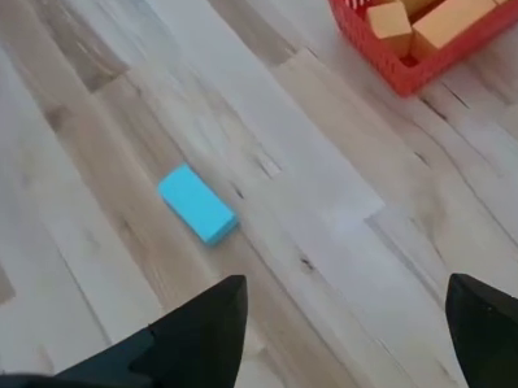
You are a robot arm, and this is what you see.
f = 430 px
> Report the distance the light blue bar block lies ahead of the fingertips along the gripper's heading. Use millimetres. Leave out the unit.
205
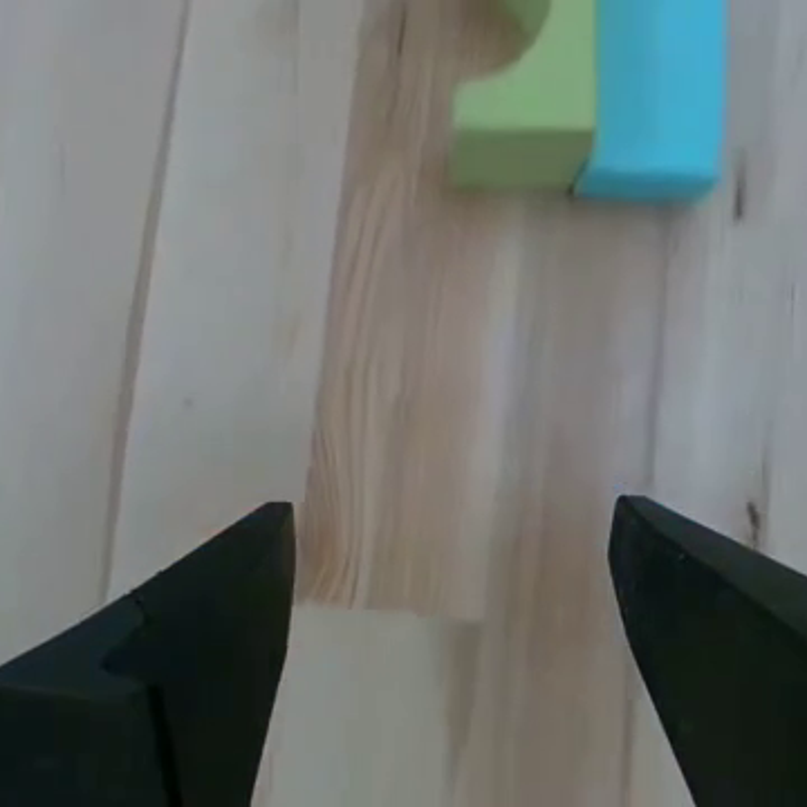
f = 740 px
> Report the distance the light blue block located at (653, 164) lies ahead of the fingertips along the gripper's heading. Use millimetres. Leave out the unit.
70
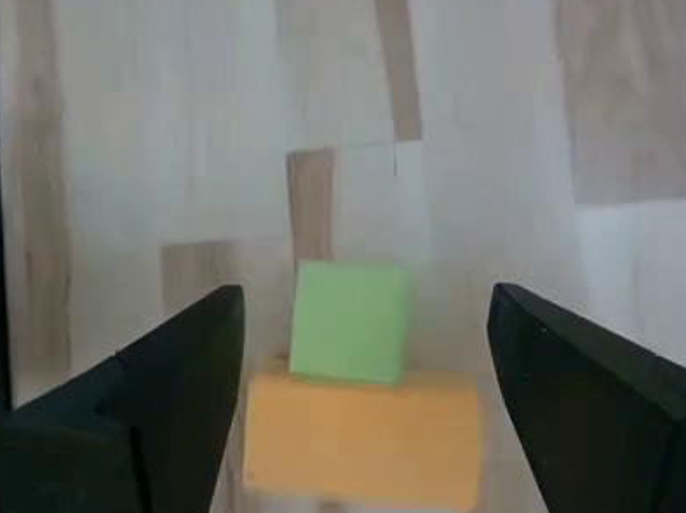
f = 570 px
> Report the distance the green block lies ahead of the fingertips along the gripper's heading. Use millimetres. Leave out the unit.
31
